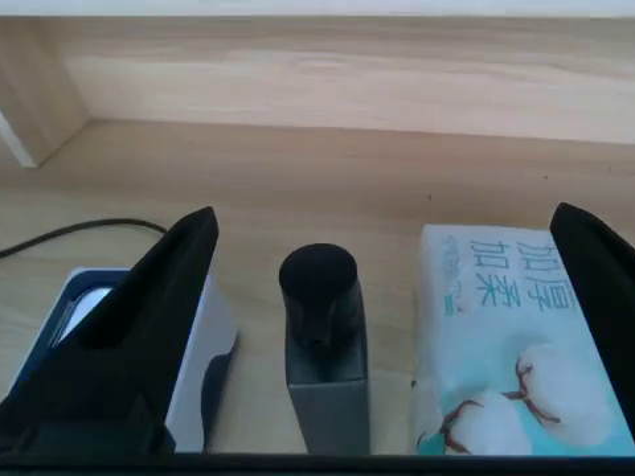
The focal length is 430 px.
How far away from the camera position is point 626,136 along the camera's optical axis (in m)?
0.417

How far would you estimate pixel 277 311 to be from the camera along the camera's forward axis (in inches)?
12.92

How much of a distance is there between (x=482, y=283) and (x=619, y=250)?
0.158 meters

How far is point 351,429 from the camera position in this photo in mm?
198

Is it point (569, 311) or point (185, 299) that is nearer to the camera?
point (185, 299)

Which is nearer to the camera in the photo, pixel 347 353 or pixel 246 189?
pixel 347 353

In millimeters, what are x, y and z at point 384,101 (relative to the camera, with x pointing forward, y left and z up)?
(451, -71, 144)

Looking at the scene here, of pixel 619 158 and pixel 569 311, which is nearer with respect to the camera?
pixel 569 311

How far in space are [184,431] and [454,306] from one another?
0.159 meters

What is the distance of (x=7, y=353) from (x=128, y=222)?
0.461 ft

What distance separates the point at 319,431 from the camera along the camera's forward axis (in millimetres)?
200

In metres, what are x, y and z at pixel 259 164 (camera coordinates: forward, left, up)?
(0.468, 0.060, 0.078)

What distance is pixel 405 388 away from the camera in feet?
0.900

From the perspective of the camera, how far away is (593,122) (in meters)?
0.415

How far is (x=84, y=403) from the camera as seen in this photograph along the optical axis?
0.068 meters

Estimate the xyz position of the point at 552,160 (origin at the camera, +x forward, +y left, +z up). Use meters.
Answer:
(0.434, -0.247, 0.082)

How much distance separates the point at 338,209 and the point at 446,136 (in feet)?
0.537

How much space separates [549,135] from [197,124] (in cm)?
40.0

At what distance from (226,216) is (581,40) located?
0.362 meters

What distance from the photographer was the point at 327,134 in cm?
49.6

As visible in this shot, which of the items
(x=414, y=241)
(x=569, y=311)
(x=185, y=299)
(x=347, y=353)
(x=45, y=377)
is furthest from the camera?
(x=414, y=241)

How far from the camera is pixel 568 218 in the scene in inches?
4.24

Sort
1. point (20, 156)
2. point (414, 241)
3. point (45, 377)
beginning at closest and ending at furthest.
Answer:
point (45, 377) → point (414, 241) → point (20, 156)
